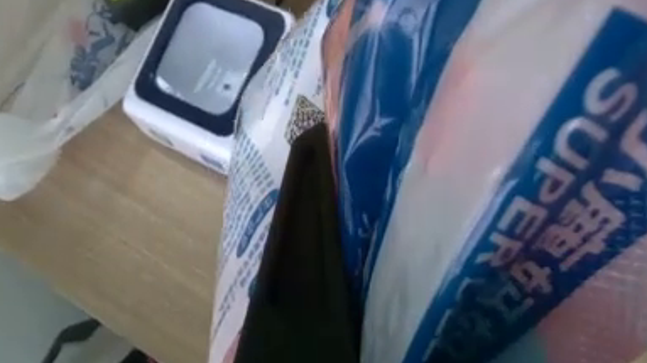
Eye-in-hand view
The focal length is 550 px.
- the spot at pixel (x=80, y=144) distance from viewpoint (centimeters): 43
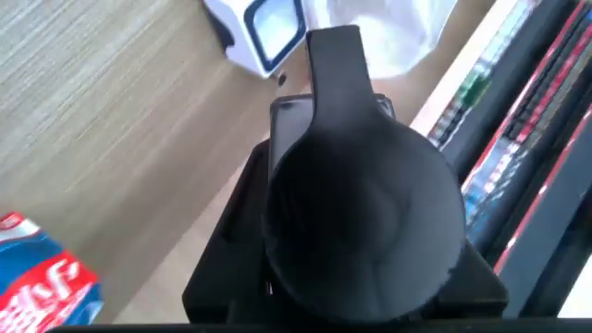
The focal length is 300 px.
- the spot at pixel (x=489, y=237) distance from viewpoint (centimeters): 53
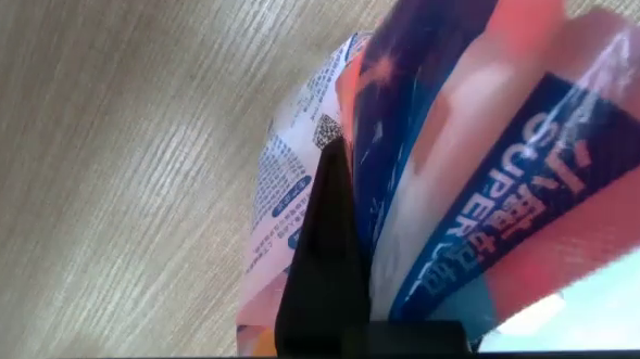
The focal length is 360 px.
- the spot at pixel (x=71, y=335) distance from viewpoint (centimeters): 25
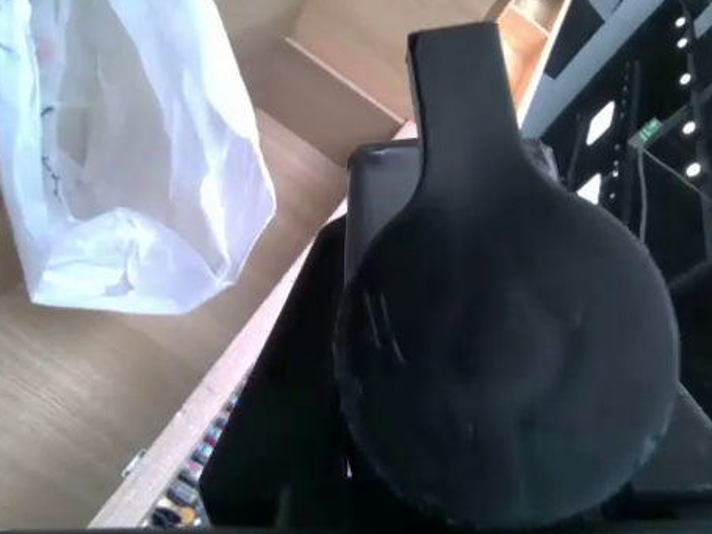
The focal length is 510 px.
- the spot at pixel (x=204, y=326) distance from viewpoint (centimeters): 64
